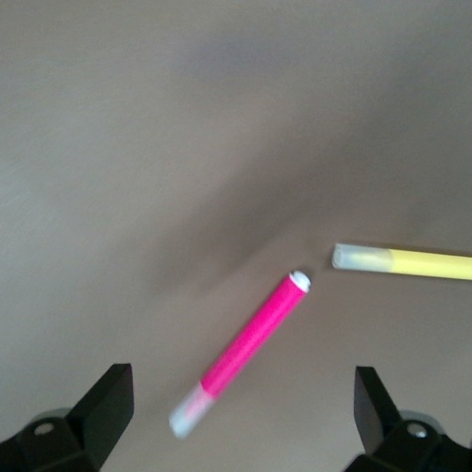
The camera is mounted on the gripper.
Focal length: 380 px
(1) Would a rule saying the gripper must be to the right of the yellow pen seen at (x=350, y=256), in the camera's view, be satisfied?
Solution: no
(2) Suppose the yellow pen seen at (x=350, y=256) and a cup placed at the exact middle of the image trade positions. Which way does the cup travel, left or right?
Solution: right
